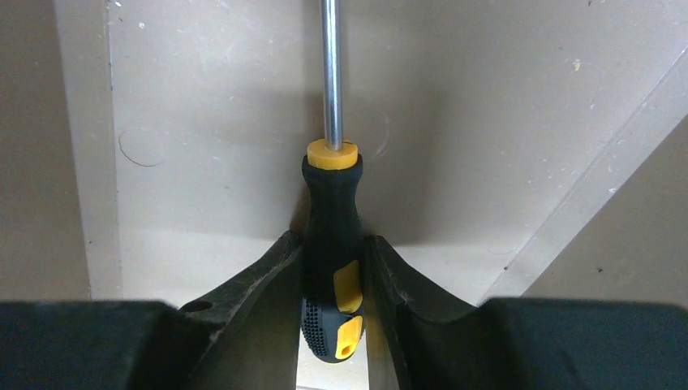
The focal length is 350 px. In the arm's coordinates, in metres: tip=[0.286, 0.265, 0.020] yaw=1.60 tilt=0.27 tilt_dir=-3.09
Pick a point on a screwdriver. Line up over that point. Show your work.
Screwdriver: pixel (333, 325)
Going straight down, the gripper lands at: (334, 237)
Gap right in the image ≈ 0.000 m
Gap up in the image ≈ -0.018 m
Image right, in the arm's axes = (cos(yaw), sin(yaw)) = (cos(1.60), sin(1.60)) = (-0.029, 1.000)
Image up, in the arm's axes = (-sin(yaw), cos(yaw)) = (-1.000, -0.029)
Move = gap right × image right + gap up × image up = 0.000 × (-0.029, 1.000) + (-0.018) × (-1.000, -0.029) = (0.018, 0.001) m
Target = tip + move = (0.286, 0.265) + (0.018, 0.001) = (0.304, 0.266) m
Distance to move = √(0.018² + 0.001²) = 0.018 m
Lined up before moving (within 0.02 m)? 0.018 < 0.02, so yes
